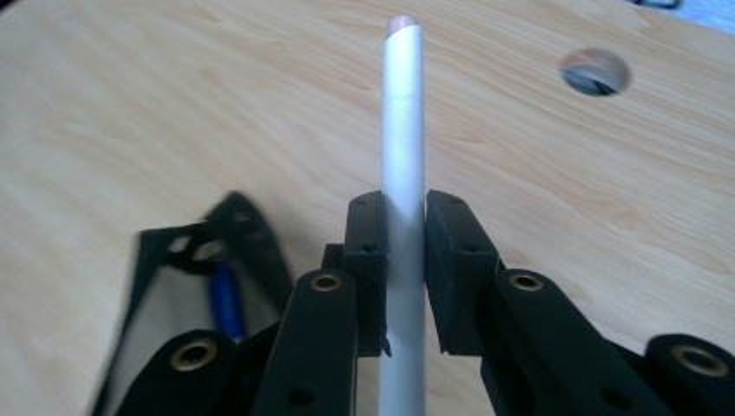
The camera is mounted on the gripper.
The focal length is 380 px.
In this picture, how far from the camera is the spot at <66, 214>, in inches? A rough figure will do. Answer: 11
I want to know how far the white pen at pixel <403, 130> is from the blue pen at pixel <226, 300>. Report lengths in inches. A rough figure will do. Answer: 7
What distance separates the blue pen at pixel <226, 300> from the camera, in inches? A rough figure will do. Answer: 9
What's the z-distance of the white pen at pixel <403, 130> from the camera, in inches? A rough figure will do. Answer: 4
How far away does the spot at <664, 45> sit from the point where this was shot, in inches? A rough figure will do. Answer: 11
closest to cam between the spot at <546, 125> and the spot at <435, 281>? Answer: spot at <435, 281>
